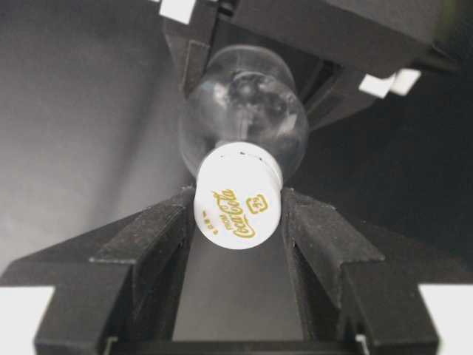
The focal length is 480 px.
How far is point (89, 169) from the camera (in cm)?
36.9
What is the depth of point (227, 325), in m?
0.42
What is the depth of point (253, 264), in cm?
39.3
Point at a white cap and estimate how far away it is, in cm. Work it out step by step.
Pixel: (238, 196)
Opposite edges: (235, 248), (240, 142)
Apparent size = sqrt((240 - 235)^2 + (248 - 142)^2) = 106 px
Actual size ≈ 3.6 cm
Distance from the camera = focal length * actual size / apparent size = 480 * 3.6 / 106 = 16.3 cm
